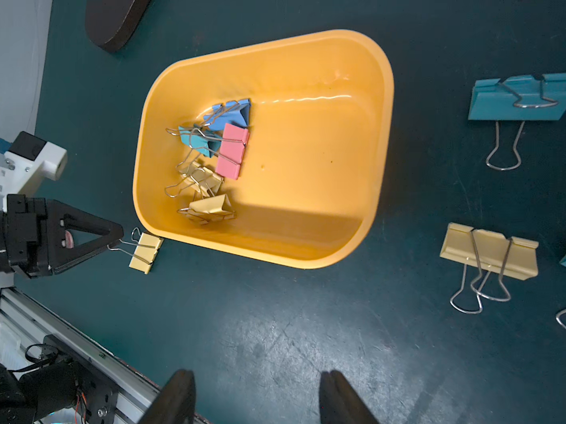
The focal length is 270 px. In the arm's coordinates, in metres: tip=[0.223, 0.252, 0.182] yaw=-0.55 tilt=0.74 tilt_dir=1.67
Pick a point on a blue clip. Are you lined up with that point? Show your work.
Blue clip: pixel (531, 97)
Where the gripper would land if it went straight down: (342, 313)
Gap right in the image ~ 0.130 m
Gap up in the image ~ 0.147 m
Image right, in the arm's axes = (cos(yaw), sin(yaw)) = (cos(-0.55), sin(-0.55)) = (0.853, -0.523)
Image up, in the arm's axes = (-sin(yaw), cos(yaw)) = (0.523, 0.853)
Move = gap right * image right + gap up * image up = 0.130 * (0.853, -0.523) + 0.147 * (0.523, 0.853) = (0.188, 0.057) m
Goal = tip + move = (0.223, 0.252) + (0.188, 0.057) = (0.411, 0.309) m
Distance to move = sqrt(0.188**2 + 0.057**2) = 0.196 m
Lined up (within 0.02 m)? 0.196 >= 0.02, so no
